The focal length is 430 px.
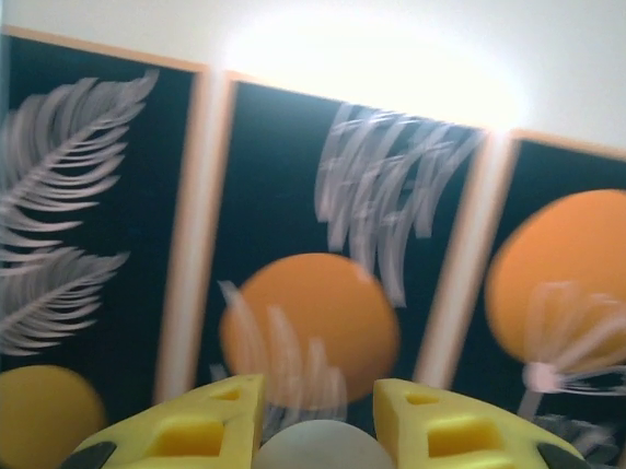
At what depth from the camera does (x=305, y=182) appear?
531mm

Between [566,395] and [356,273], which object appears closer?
[356,273]

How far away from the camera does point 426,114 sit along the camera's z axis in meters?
0.522

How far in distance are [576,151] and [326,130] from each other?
0.313m

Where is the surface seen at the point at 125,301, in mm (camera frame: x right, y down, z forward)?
(-242, 86, 551)

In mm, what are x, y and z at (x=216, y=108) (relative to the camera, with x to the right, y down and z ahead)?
(-114, -148, 507)

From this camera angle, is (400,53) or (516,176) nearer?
(400,53)

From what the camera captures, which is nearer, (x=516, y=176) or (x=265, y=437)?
(x=516, y=176)

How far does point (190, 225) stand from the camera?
535 mm

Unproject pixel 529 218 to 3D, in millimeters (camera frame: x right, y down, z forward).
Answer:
(277, -21, 558)

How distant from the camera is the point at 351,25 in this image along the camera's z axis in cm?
49.7

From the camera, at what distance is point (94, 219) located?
1.725 feet

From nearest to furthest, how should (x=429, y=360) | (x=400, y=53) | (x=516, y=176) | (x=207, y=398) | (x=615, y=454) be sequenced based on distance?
(x=207, y=398) → (x=400, y=53) → (x=516, y=176) → (x=429, y=360) → (x=615, y=454)

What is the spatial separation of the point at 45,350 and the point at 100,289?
11.7cm

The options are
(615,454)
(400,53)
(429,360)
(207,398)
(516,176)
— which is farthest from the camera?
(615,454)

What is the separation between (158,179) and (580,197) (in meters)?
0.531

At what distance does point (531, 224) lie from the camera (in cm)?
56.0

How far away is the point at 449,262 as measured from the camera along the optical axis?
56.6cm

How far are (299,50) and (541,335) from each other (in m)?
0.491

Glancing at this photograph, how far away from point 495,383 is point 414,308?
0.168 metres

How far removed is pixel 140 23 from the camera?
484 mm

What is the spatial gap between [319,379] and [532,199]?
366mm

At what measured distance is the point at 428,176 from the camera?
539 millimetres
